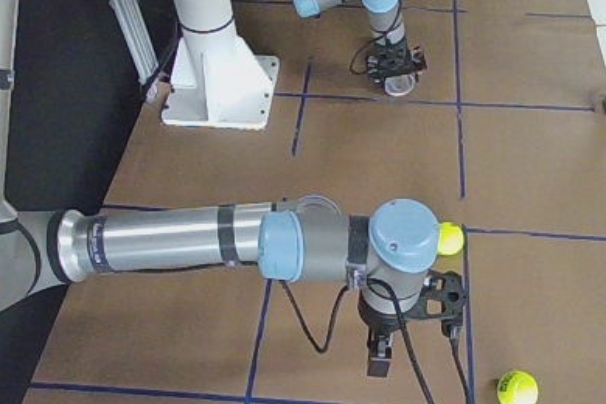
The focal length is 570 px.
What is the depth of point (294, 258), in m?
0.61
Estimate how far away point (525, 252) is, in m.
1.20
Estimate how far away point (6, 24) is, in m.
0.57
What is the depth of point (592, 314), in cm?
112.2
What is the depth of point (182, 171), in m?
1.33
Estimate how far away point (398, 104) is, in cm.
146.0
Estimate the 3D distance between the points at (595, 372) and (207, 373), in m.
0.71
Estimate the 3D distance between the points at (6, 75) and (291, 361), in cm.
66.5
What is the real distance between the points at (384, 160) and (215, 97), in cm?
44.1
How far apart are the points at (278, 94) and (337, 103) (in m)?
0.15
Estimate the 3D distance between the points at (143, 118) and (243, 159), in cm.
29.8
